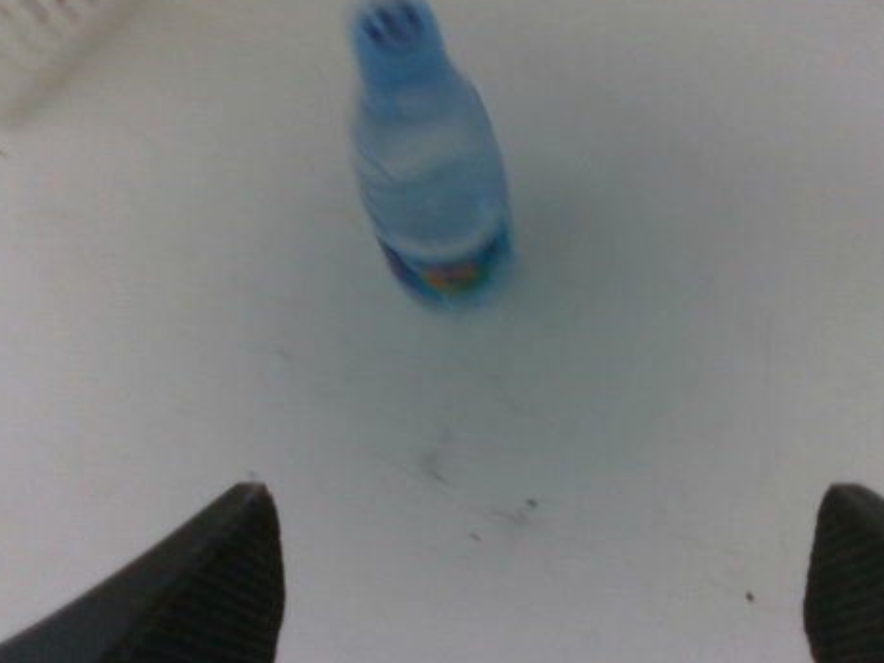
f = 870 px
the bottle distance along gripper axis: 9.1 in
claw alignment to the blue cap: 1.7 in to the left, 2.4 in up
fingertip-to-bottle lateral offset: 1.3 in to the left
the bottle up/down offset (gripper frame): 0.5 in up
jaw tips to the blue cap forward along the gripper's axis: 8.3 in
